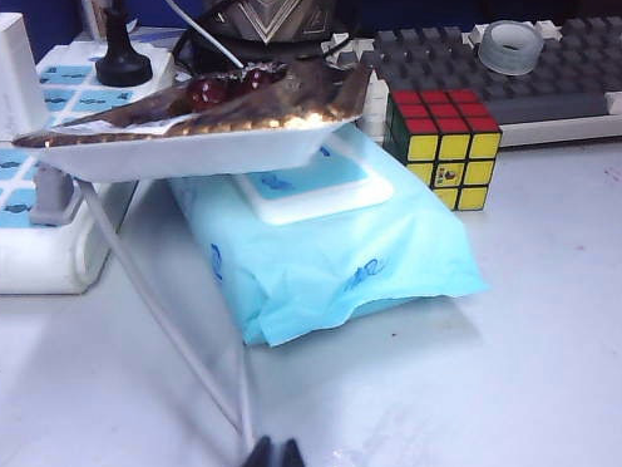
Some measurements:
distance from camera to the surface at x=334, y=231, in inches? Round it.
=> 10 in
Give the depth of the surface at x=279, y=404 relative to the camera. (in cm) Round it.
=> 24 cm
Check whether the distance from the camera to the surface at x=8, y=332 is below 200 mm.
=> No
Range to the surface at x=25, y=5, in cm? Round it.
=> 46 cm
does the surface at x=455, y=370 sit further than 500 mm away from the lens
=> No
